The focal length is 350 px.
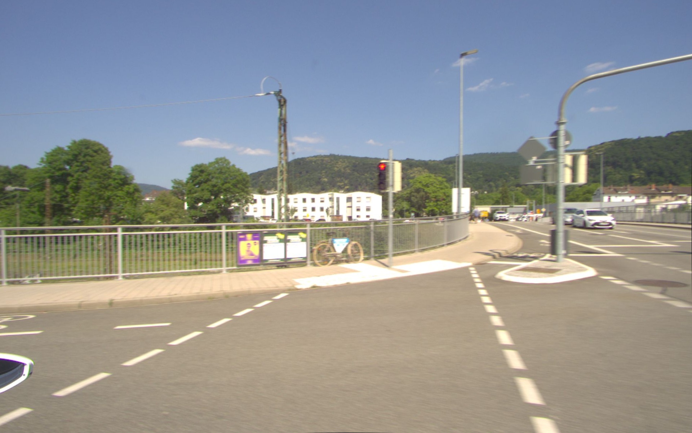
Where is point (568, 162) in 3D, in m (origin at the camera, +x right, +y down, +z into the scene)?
(6.64, -1.75, 10.56)

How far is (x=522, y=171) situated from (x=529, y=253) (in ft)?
14.5

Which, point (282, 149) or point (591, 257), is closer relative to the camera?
point (591, 257)

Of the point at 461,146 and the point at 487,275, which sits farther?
the point at 461,146

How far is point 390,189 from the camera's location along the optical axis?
10.5 meters

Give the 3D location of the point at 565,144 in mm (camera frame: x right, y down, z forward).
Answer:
(6417, -2206, 10360)

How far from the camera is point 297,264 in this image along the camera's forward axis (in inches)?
414

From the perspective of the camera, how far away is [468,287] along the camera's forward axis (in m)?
7.73

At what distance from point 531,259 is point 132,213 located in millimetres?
86156

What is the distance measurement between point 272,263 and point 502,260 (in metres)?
7.89

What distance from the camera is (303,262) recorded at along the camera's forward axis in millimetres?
10667

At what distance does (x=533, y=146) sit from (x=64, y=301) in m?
12.3

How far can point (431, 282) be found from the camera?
843cm

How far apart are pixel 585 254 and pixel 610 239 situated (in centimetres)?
719

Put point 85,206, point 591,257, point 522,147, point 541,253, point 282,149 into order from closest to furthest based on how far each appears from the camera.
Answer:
point 522,147 → point 591,257 → point 541,253 → point 282,149 → point 85,206

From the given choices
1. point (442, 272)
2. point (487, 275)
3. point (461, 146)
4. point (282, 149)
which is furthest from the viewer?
point (282, 149)

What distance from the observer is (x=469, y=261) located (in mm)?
12031

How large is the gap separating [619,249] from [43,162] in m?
104

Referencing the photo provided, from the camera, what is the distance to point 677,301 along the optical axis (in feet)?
20.1

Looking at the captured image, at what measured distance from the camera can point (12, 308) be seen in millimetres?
6393

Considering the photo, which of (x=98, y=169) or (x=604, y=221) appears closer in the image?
(x=604, y=221)

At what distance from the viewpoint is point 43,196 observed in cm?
7626

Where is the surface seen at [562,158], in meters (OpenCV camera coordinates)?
(6.32, -1.83, 10.37)
